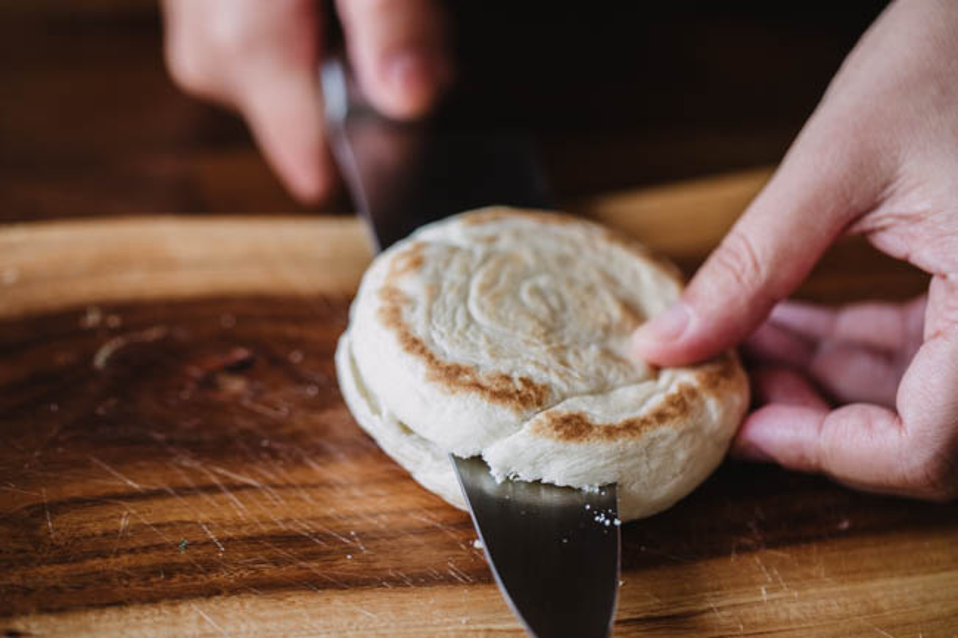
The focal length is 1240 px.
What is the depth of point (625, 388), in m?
0.32
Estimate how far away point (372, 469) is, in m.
0.33
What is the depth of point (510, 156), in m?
0.42
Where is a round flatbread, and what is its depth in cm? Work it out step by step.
Position in the image: (531, 361)
Endpoints: (354, 302), (734, 426)
Size in the image = √((734 - 354)² + (426 - 302)²) = 400 px
Actual size ≈ 10.2 cm
Depth = focal length · actual size / size in the image = 1240 · 10.2 / 400 = 31.6 cm
